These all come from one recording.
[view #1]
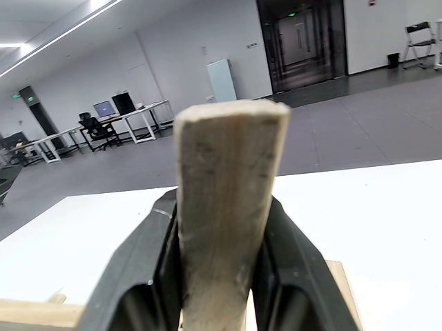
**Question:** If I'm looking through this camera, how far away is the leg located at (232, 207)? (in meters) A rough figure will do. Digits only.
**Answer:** 0.06

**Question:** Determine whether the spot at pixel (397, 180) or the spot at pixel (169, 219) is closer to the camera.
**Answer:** spot at pixel (169, 219)

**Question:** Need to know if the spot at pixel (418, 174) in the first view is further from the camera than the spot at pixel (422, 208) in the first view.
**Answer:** yes

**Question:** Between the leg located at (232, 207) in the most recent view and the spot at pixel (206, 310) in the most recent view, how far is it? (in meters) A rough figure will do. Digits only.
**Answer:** 0.04

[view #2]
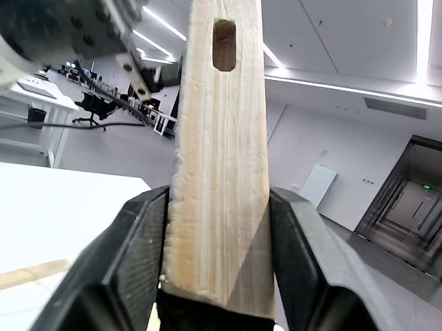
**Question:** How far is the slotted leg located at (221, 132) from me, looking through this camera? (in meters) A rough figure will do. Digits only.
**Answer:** 0.09

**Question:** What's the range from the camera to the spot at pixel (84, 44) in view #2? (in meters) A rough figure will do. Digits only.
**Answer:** 0.15

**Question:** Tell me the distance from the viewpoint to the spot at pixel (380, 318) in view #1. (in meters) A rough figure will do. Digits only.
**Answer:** 0.19

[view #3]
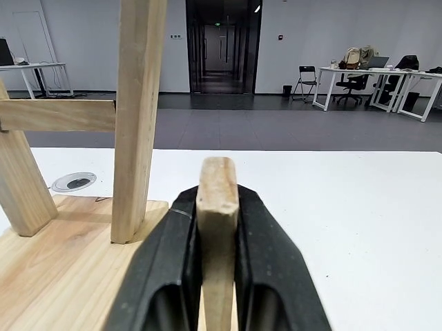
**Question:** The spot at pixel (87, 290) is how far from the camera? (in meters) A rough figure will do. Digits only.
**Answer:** 0.14

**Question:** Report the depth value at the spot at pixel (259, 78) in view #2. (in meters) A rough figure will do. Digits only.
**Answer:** 0.10

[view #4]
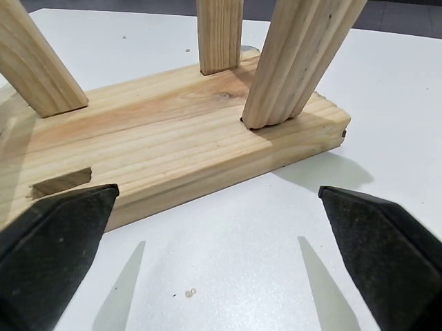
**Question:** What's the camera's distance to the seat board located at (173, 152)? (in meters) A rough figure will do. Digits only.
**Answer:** 0.14

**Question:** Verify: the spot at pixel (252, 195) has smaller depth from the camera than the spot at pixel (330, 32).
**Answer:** no

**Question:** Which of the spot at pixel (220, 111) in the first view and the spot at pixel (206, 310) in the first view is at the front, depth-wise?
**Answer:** spot at pixel (220, 111) in the first view

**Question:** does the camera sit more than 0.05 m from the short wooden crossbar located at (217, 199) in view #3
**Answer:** yes

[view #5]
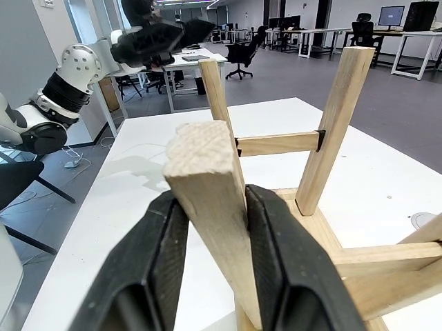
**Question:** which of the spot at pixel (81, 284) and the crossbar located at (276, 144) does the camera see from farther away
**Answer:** spot at pixel (81, 284)

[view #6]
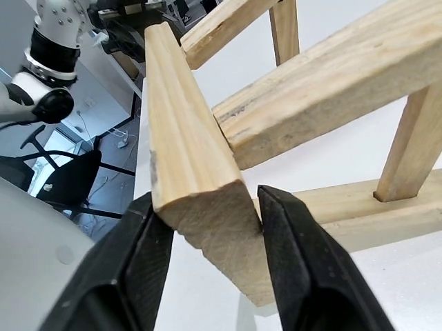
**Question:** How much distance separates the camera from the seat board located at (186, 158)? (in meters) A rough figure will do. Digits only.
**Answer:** 0.07

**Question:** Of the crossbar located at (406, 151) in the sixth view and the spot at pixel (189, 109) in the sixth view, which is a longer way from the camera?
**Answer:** crossbar located at (406, 151) in the sixth view

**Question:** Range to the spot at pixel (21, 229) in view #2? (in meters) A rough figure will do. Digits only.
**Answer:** 0.42

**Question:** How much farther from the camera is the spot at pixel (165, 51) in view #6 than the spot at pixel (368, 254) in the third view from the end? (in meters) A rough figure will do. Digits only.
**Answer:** 0.06

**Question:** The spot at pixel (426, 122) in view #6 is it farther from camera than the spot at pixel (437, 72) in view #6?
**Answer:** yes

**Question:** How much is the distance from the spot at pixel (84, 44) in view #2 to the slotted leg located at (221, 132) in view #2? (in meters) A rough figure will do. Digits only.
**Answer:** 0.13

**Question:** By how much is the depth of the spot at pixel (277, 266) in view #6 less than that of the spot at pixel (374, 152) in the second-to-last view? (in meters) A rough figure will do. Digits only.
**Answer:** 0.39

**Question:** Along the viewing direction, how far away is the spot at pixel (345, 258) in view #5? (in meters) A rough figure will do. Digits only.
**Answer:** 0.13

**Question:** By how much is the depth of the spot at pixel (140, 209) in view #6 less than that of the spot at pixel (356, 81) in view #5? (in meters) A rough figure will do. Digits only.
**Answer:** 0.08

